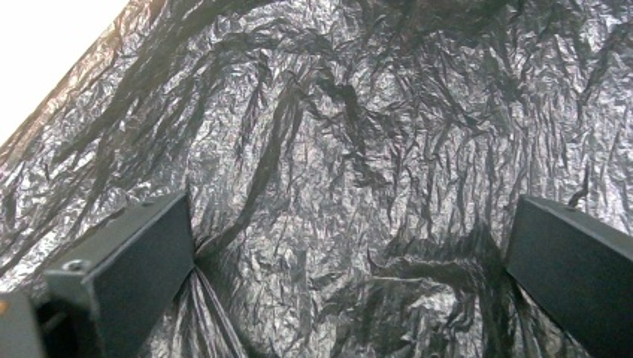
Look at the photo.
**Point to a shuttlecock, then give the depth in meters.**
Not in the image.

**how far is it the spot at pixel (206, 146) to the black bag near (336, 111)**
0.053 m.

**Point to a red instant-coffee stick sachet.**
Not in view.

